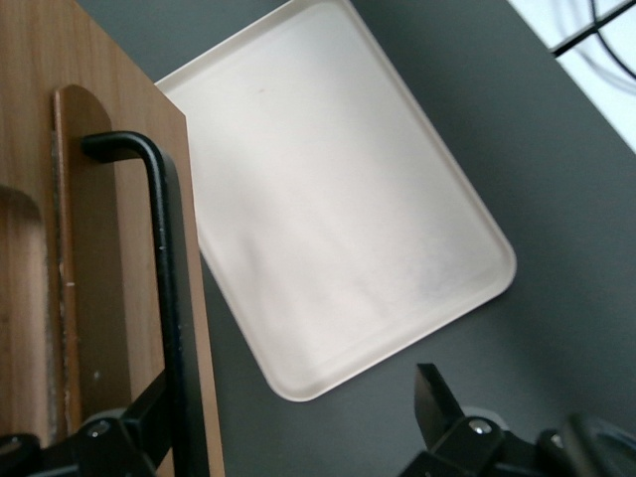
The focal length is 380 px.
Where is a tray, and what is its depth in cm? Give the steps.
Location: (350, 240)
Edge pixels: (231, 37), (407, 345)
Apparent size = sqrt((407 - 231)^2 + (345 - 37)^2) = 355 px
Actual size ≈ 38.8 cm
Distance = focal length * actual size / apparent size = 380 * 38.8 / 355 = 41.5 cm
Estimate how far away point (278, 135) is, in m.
0.42
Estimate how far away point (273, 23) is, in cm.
43.3
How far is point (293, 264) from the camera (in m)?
0.40
